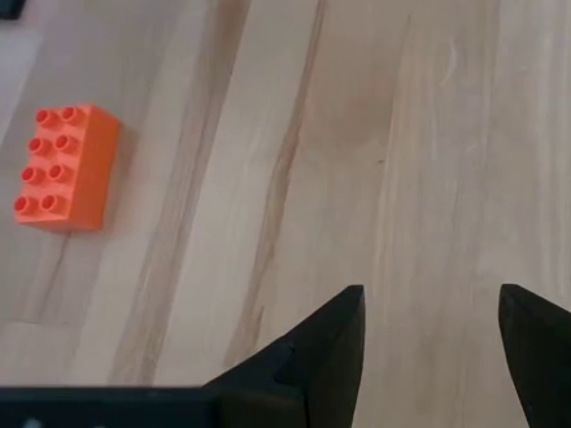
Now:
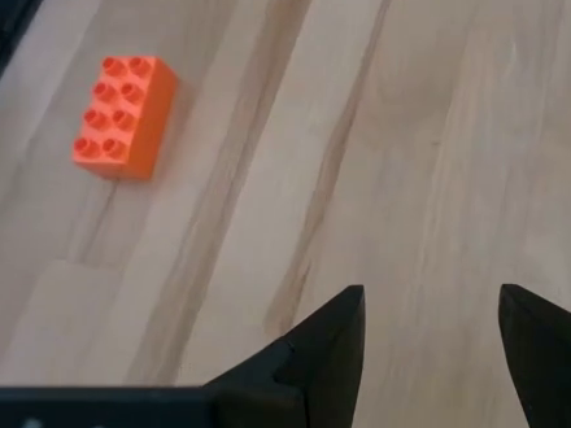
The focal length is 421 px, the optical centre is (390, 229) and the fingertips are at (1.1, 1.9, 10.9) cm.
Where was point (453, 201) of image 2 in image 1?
[404, 218]
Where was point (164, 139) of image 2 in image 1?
[111, 186]
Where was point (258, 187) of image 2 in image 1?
[207, 225]
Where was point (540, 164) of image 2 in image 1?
[491, 167]
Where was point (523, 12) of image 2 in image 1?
[460, 11]
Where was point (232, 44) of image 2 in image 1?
[170, 81]
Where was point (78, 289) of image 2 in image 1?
[37, 350]
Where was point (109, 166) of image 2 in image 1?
[53, 222]
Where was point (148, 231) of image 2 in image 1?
[102, 283]
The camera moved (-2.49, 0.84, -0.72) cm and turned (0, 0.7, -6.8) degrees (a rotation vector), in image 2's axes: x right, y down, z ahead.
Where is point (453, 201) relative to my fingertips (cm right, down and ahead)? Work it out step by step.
In image 1: (404, 218)
Lens distortion: small
Corrected for the turn = (404, 218) rotated by (0, -0.7, 6.8) degrees = (400, 219)
Shift in x = 400 − 453 = -53 px
Pixels from centre = 400 − 390 = 10 px
Depth = (focal length × move right − pixels from centre × move ahead) ÷ shift = (421 × (-2.49) − 10 × (-0.72)) ÷ (-53) = (-1048.29 − (-7.2)) ÷ (-53) = -1041.09 ÷ (-53) = 19.6 cm
Right of the camera = (x − centre x) × depth ÷ focal length = (453 − 390) × 19.6 ÷ 421 = 2.9 cm
Down from the camera = (y − centre y) × depth ÷ focal length = (201 − 229) × 19.6 ÷ 421 = -1.3 cm
From the fingertips = (right, down, depth) − fingertips = (2.9, -1.3, 19.6) − (1.1, 1.9, 10.9) = (1.8, -3.2, 8.7) cm
Between the fingers? no
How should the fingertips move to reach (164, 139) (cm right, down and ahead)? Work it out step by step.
In image 1: (111, 186)
Lens distortion: small
Corrected for the turn = (111, 186) rotated by (0, -0.7, 6.8) degrees = (111, 152)
Shift in x = 111 − 164 = -53 px
Pixels from centre = 111 − 390 = -279 px
Depth = (focal length × move right − pixels from centre × move ahead) ÷ shift = (421 × (-2.49) − (-279) × (-0.72)) ÷ (-53) = (-1048.29 − 200.88) ÷ (-53) = -1249.17 ÷ (-53) = 23.6 cm
Right of the camera = (x − centre x) × depth ÷ focal length = (164 − 390) × 23.6 ÷ 421 = -12.7 cm
Down from the camera = (y − centre y) × depth ÷ focal length = (139 − 229) × 23.6 ÷ 421 = -5.0 cm
From the fingertips = (right, down, depth) − fingertips = (-12.7, -5.0, 23.6) − (1.1, 1.9, 10.9) = (-13.8, -6.9, 12.7) cm
Between the fingers? no
